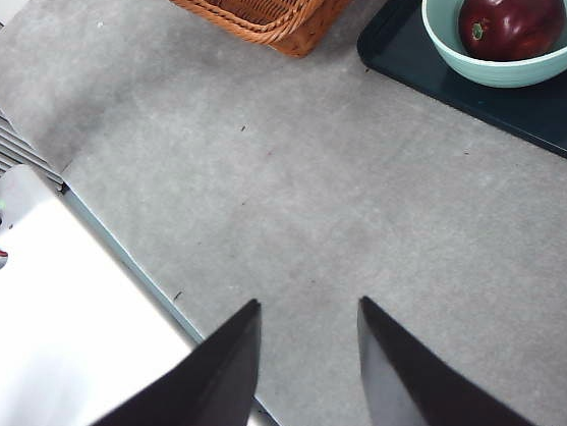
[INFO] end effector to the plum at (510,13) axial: 21.9 cm
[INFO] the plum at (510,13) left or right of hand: right
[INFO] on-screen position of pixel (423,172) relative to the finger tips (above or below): above
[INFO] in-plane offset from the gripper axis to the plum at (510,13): right: 13.1 cm, up: 7.9 cm
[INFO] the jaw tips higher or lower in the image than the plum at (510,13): lower
